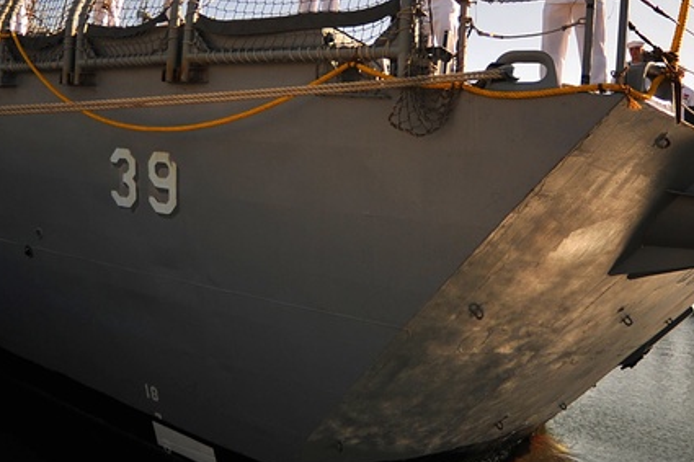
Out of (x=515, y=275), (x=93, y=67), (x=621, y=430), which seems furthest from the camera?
(x=621, y=430)

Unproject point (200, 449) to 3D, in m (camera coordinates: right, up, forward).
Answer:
(-1.21, -1.75, 5.87)

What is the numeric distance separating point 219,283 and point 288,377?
0.81m

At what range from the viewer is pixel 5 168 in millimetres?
6105

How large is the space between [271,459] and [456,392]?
1.49 m

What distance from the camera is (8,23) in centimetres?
615

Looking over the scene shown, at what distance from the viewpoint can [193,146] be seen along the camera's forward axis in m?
4.82

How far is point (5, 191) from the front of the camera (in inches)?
244

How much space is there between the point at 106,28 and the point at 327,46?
7.13ft

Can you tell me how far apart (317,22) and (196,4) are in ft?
4.03

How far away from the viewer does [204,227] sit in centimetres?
487

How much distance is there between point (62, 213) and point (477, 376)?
3.63 m

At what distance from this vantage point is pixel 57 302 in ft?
20.1

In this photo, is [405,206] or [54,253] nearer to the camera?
[405,206]

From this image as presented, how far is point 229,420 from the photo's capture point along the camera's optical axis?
5.47 metres

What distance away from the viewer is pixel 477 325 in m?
4.71

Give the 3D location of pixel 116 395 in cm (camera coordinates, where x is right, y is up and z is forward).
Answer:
(-203, -141, 619)

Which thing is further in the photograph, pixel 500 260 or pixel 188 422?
pixel 188 422

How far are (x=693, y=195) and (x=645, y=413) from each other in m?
11.1

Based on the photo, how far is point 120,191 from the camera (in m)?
5.28

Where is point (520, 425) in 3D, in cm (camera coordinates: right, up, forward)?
(179, -196, 753)

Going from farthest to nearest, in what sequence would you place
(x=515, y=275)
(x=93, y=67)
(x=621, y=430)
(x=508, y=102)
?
(x=621, y=430) → (x=93, y=67) → (x=515, y=275) → (x=508, y=102)
